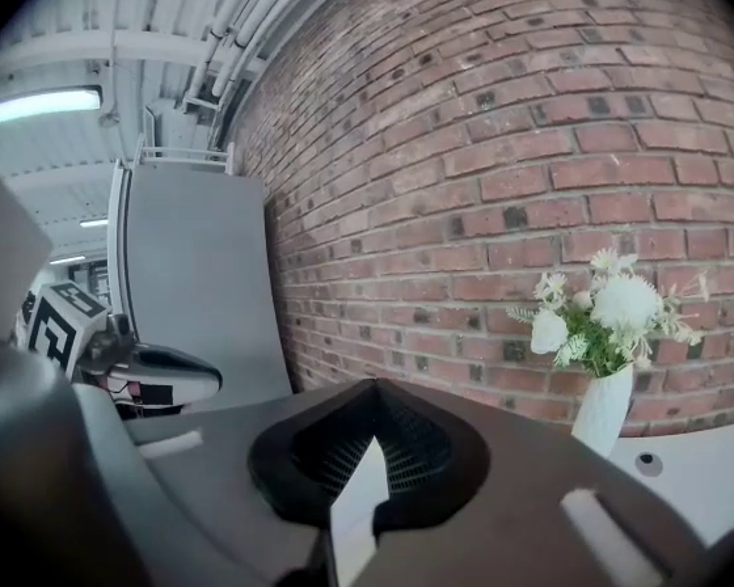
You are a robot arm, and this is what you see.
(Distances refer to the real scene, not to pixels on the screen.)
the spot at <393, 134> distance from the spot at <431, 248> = 284 mm
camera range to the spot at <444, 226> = 351 mm
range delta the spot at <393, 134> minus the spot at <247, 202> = -285 mm
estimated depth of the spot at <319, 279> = 644 mm
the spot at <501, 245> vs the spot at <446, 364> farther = The spot at <446, 364>
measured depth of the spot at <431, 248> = 377 mm
